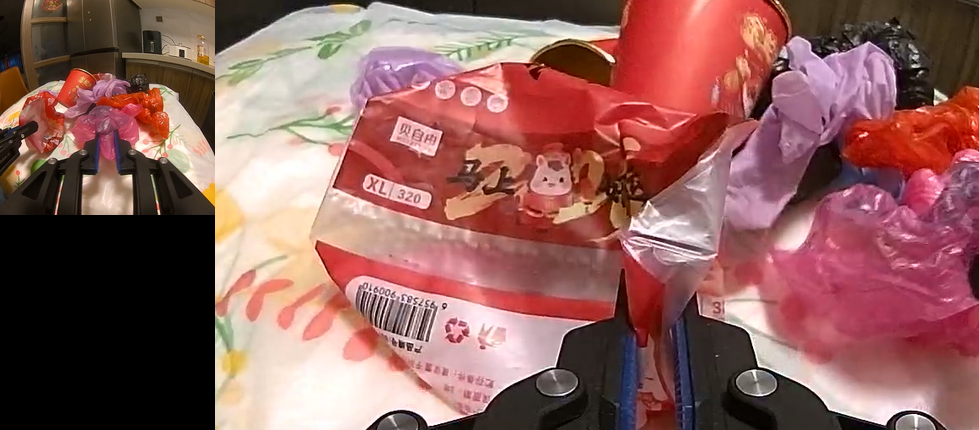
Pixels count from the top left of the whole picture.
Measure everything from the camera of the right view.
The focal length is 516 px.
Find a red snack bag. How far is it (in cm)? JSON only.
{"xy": [494, 205], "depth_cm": 15.0}
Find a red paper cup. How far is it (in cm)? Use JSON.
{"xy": [696, 44], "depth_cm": 19.8}
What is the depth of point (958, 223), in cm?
14.5
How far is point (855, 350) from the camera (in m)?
0.177
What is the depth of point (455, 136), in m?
0.161
